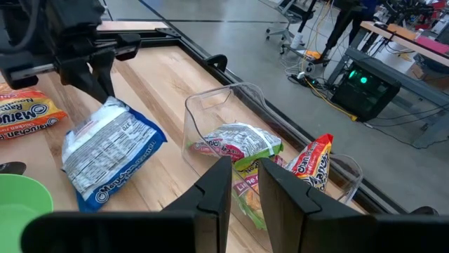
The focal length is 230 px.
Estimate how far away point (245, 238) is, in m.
0.32
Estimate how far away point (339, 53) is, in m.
3.37
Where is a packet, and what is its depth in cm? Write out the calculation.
Location: (116, 140)
Endpoints: (77, 126), (128, 178)
Size in the image = sqrt((128 - 77)^2 + (178 - 126)^2) = 73 px
Actual size: about 9.3 cm
Depth = focal length * actual size / size in the image = 230 * 9.3 / 73 = 29.3 cm
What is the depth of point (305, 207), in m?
0.06
